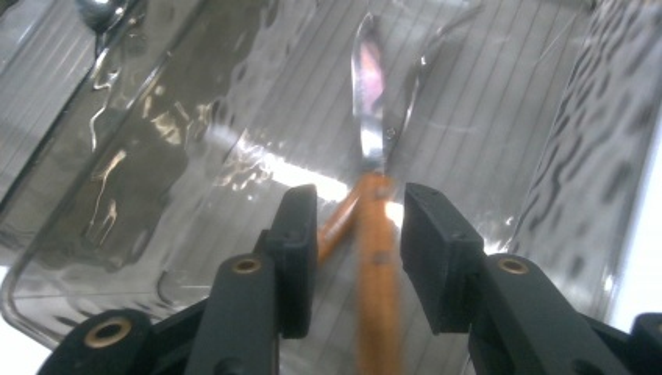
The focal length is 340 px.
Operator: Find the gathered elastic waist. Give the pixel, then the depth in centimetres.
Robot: Not in frame.
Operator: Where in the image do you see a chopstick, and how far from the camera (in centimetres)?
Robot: Not in the image.
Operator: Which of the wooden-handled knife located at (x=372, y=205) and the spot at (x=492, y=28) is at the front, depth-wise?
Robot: wooden-handled knife located at (x=372, y=205)
